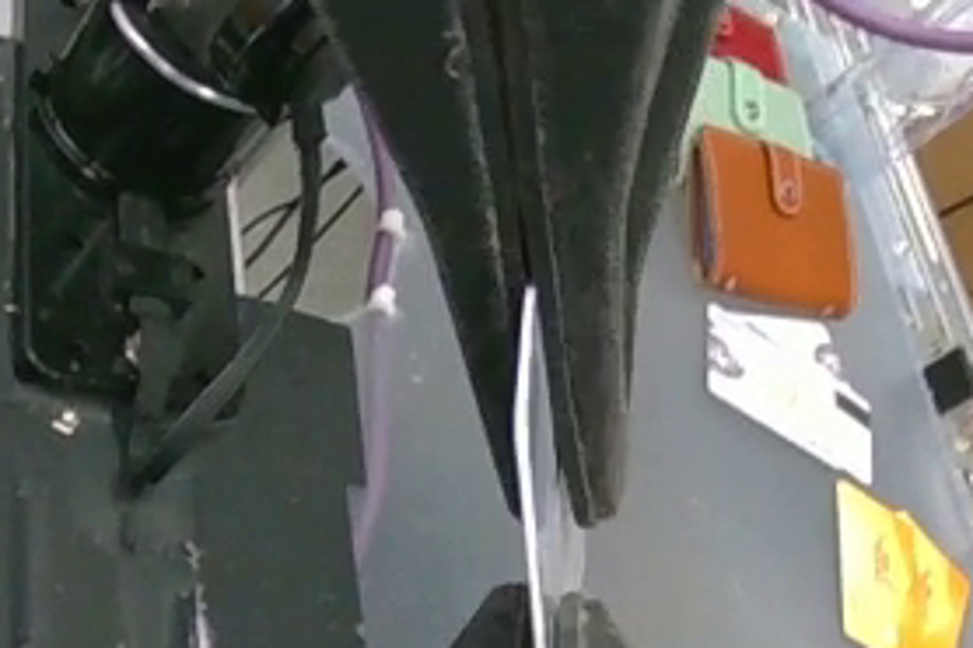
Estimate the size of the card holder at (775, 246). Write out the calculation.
Physical size: about 8.3 cm
Opposite edges: (775, 145), (775, 306)
Size in pixels = 306 - 145 = 161 px
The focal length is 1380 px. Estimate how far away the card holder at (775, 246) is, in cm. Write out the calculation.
Depth = focal length * physical size / size in pixels = 1380 * 8.3 / 161 = 71.1 cm
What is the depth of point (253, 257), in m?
0.471
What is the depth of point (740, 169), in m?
0.665
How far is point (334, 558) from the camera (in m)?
0.432
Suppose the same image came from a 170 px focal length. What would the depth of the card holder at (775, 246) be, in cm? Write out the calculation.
Depth = focal length * physical size / size in pixels = 170 * 8.3 / 161 = 8.8 cm
